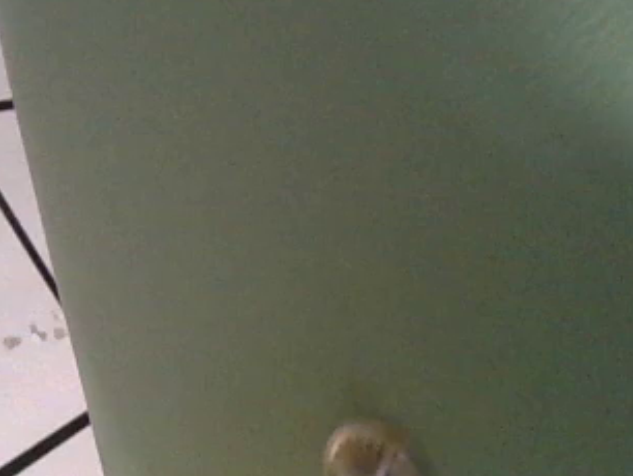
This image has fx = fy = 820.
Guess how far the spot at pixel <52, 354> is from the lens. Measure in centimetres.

Roughly 22.8 cm.

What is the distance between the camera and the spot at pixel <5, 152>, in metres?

Roughly 0.253 m.

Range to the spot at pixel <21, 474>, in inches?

Roughly 7.9 in.

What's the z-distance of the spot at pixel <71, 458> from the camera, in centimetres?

Roughly 21.6 cm.

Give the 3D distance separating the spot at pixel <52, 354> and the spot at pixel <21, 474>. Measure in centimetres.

Roughly 3.8 cm.

